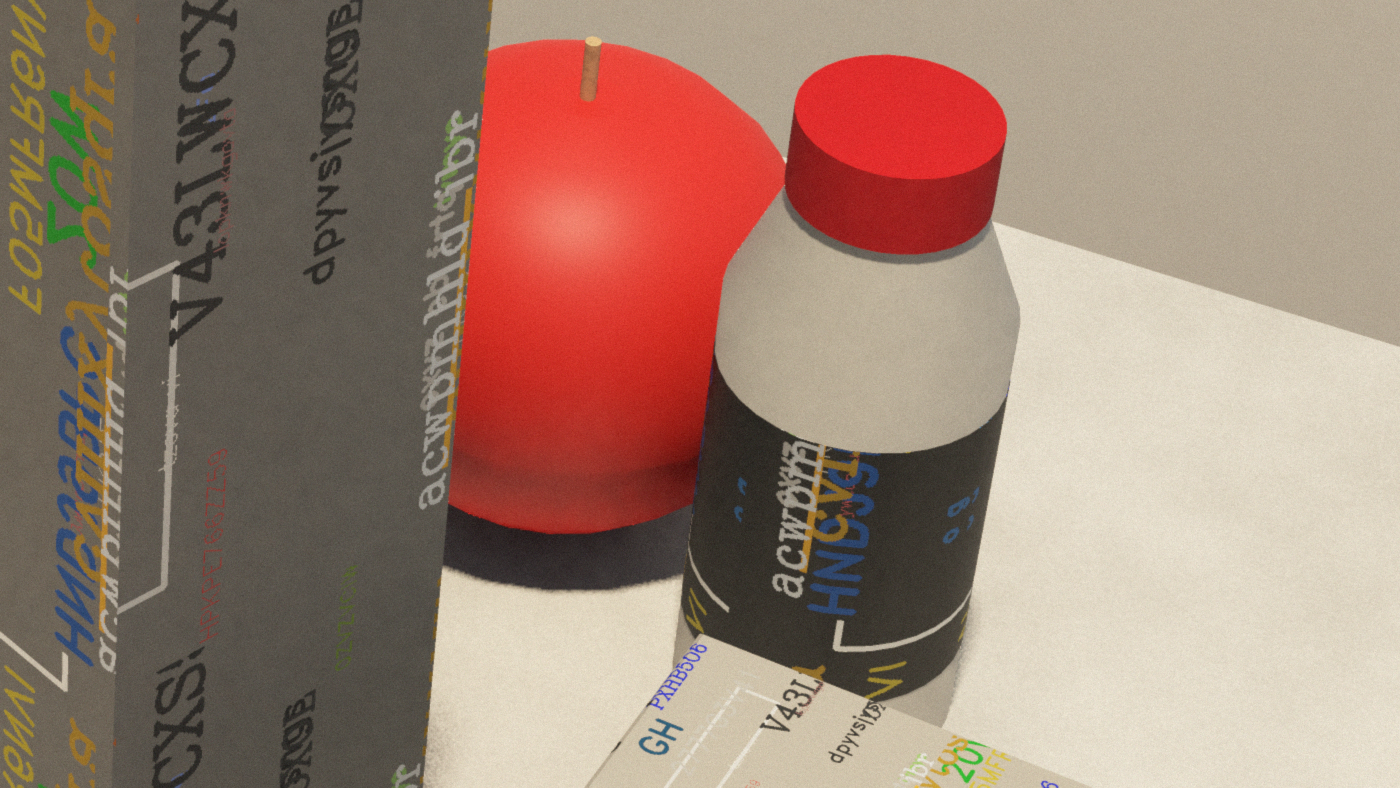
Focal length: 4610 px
Please report how much more distance separates the camera from pixel x=566, y=128 than from pixel x=115, y=405. Report lengths in cm.
14.9

Estimate depth: the bottle near x=859, y=391. Report lengths in cm.
64.8

Which is at a greater distance from the camera, pixel x=652, y=431 or pixel x=1029, y=9?
pixel x=1029, y=9

